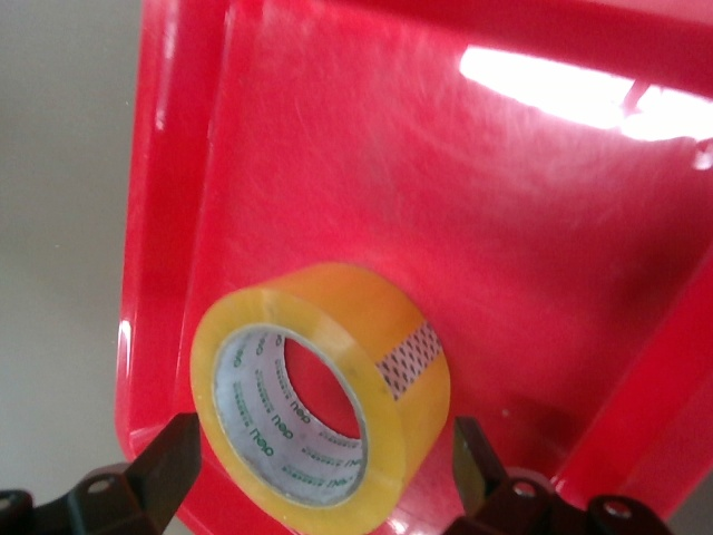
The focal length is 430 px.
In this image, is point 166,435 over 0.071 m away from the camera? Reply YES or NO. YES
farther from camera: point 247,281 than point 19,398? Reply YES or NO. NO
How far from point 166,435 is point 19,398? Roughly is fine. 0.44 m
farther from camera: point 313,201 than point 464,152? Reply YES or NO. YES
